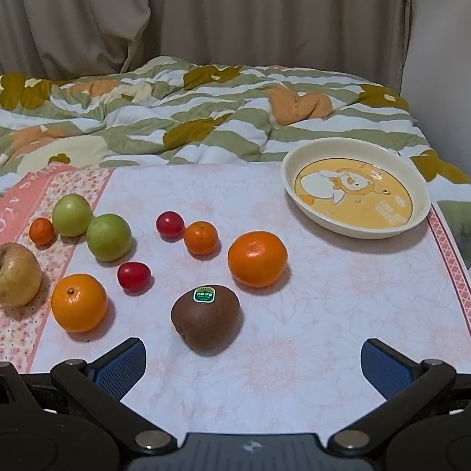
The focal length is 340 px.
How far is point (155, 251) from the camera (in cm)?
37.7
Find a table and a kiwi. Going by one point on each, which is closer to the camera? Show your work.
Table: at (337, 300), depth ~ 33.2 cm
Kiwi: at (206, 317), depth ~ 28.1 cm
Depths: 28.1 < 33.2
Closer: kiwi
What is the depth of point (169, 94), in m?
1.103
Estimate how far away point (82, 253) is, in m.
0.375
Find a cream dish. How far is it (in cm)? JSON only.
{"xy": [423, 196], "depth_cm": 39.9}
